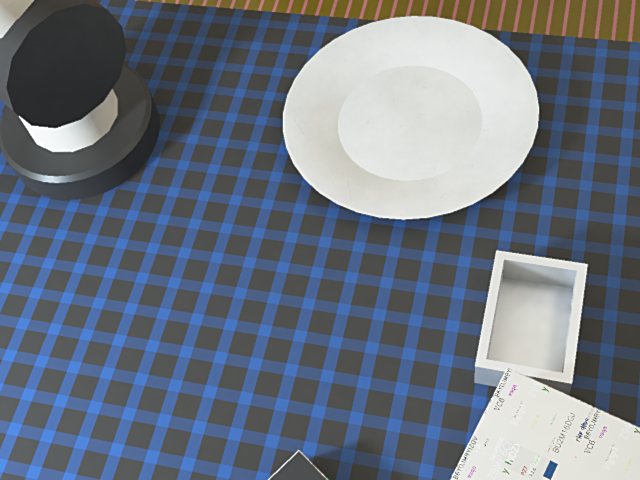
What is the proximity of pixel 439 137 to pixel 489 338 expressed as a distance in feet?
0.68

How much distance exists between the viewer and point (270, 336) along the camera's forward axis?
74.4 centimetres

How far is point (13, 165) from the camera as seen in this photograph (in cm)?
82.5

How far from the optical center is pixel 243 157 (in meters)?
0.84

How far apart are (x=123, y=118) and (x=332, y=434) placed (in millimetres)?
339

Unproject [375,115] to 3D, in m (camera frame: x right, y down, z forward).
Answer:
(0.049, -0.111, 0.837)

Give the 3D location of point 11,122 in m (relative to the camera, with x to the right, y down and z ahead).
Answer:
(-0.277, -0.106, 0.847)

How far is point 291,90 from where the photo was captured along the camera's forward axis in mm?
846

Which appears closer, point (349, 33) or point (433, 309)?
point (433, 309)

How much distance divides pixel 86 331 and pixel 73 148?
0.537ft

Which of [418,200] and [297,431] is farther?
[418,200]

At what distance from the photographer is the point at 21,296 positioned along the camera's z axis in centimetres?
79.3

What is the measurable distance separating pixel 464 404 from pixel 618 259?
17.2 centimetres

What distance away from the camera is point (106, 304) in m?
0.78

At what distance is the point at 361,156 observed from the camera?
817mm

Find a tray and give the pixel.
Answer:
[531,320]

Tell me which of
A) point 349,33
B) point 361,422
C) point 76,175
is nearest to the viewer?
point 361,422

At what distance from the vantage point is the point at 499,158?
0.79m
